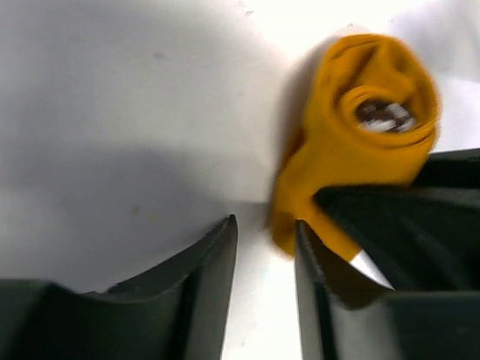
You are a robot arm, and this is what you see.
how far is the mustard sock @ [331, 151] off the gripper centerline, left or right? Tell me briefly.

Probably 2.7 cm to the right.

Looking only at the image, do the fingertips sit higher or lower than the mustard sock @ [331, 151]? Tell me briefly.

In the image, the fingertips appear lower than the mustard sock @ [331, 151].

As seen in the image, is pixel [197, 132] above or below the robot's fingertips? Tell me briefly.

In the image, pixel [197, 132] is above the robot's fingertips.

